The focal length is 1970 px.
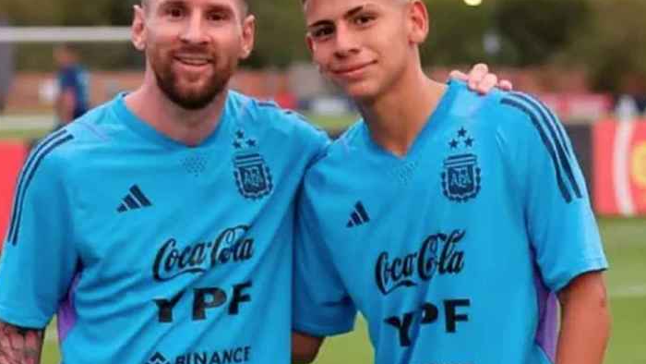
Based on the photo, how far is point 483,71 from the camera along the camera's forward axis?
4871mm

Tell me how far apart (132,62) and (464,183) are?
7022cm

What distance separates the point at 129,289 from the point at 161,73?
52 centimetres

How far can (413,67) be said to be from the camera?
465 cm

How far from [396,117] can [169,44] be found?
0.56m

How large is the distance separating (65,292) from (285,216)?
0.57 metres

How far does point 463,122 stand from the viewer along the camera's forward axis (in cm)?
455

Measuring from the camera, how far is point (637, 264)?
18088 millimetres

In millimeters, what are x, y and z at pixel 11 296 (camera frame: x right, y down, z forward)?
(-748, 274, 4730)

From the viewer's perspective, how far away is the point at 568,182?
442 centimetres

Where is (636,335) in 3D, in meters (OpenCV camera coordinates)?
(2.16, 1.06, 13.56)

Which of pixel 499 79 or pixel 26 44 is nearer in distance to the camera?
pixel 499 79

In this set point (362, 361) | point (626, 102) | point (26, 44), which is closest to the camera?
point (362, 361)

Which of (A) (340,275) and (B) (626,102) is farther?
(B) (626,102)

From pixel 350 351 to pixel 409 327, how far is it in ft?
27.5

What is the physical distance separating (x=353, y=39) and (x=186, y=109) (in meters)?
0.45

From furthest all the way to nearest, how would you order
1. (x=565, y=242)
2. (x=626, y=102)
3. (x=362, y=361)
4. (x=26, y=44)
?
(x=26, y=44) > (x=626, y=102) > (x=362, y=361) > (x=565, y=242)

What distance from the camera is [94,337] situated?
15.3 ft

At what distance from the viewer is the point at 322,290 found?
4888 mm

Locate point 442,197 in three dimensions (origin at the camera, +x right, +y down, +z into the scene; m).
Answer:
(0.27, 0.03, 4.50)

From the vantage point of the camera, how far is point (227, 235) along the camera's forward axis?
4703 mm

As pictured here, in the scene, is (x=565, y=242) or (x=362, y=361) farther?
(x=362, y=361)

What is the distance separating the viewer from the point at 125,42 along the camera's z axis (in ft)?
210
